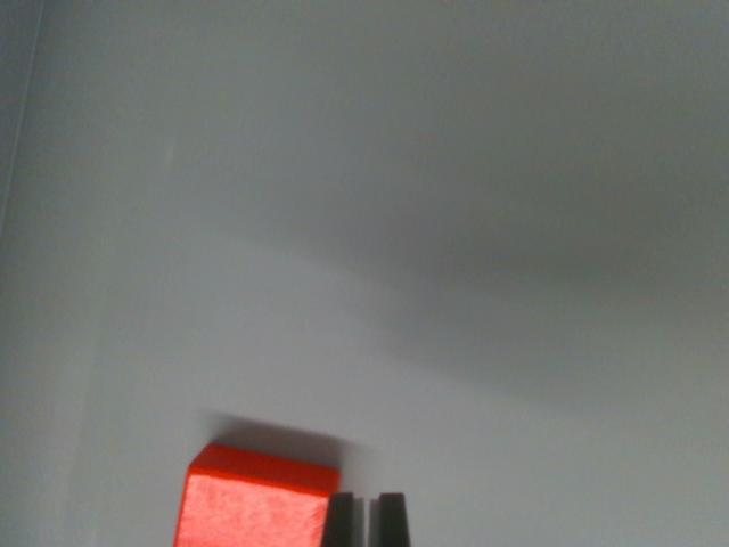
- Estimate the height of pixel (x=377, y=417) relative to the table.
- 0.0 in
